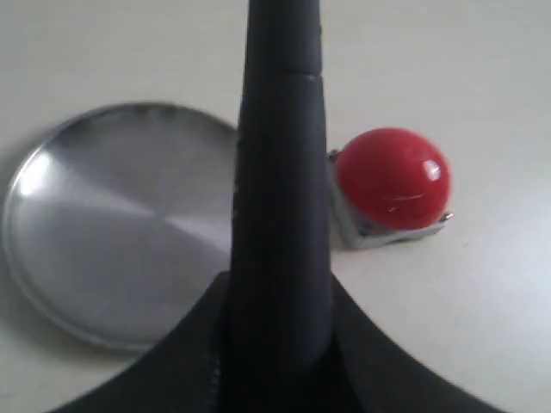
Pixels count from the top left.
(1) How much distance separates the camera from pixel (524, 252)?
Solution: 38.5 cm
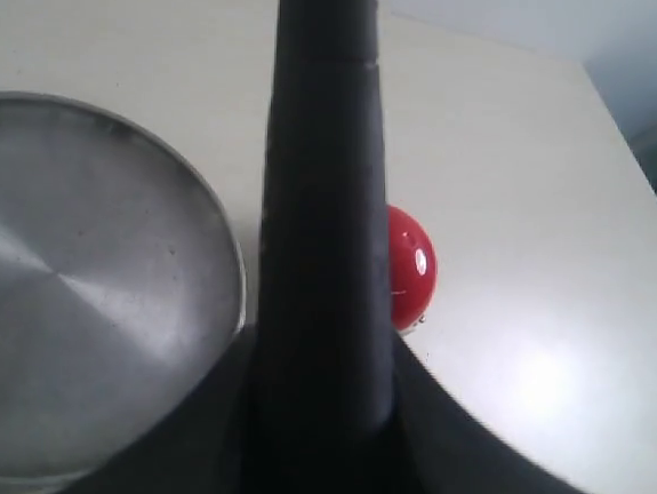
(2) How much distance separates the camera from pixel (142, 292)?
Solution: 30.8 cm
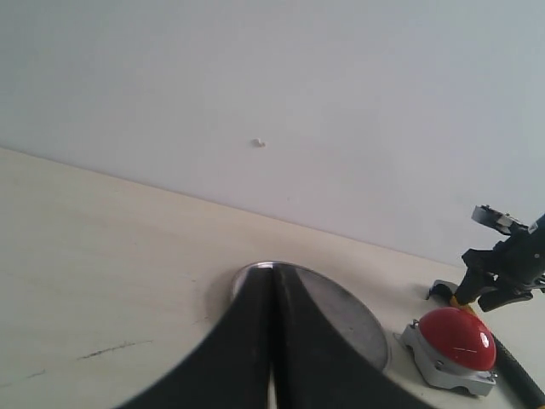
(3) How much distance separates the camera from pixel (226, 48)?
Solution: 61.1 cm
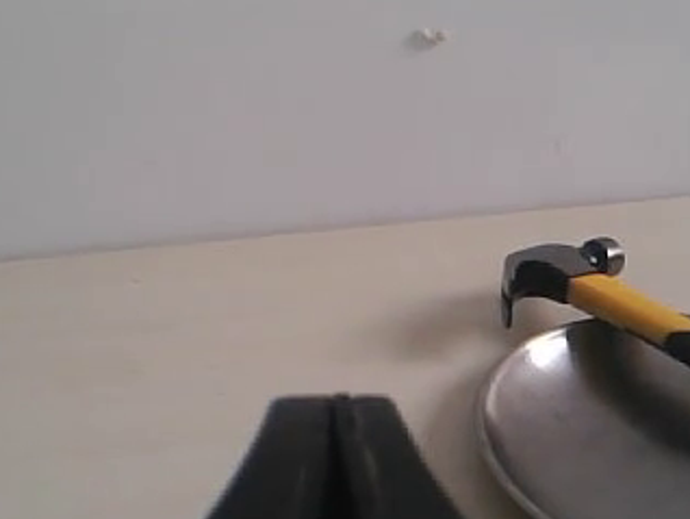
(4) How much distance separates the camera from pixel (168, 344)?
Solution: 58.0 cm
